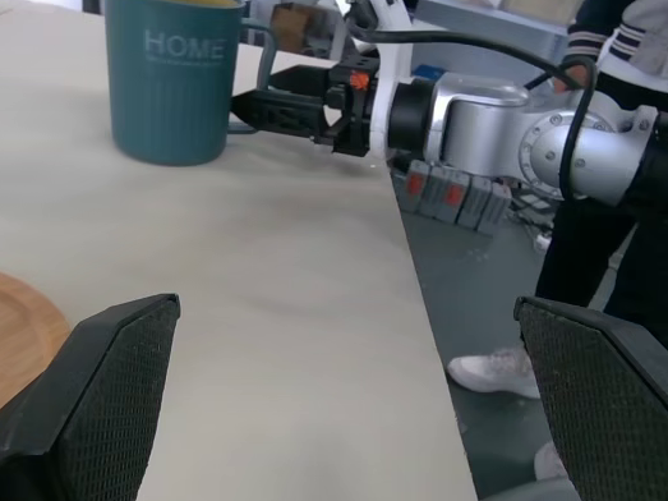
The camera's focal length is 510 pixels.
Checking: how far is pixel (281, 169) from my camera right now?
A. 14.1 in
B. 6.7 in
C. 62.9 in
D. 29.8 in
A
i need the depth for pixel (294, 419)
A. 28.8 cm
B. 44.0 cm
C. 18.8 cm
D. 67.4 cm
C
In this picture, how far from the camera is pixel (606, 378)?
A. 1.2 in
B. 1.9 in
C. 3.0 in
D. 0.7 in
C
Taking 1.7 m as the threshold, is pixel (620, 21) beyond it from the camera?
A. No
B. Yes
A
